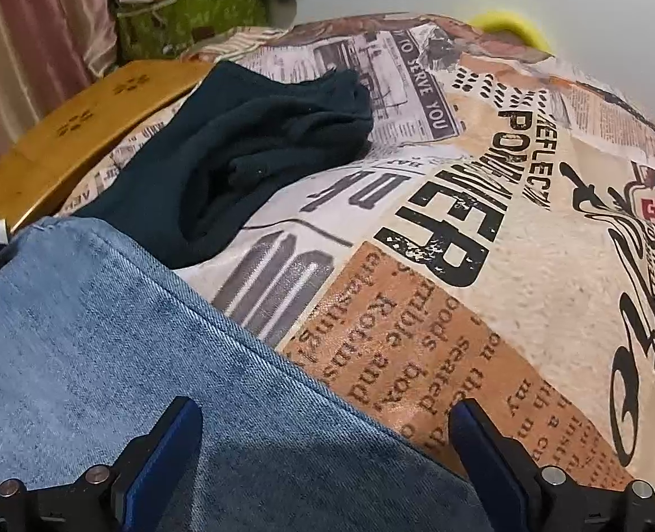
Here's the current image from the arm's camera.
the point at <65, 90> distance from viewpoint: 1030 millimetres
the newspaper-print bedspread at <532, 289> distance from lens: 132 millimetres
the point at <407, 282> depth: 126 millimetres
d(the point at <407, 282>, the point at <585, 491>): 92 millimetres
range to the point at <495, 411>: 108 millimetres
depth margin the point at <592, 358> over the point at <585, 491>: 72 millimetres
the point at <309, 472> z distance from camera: 95 millimetres
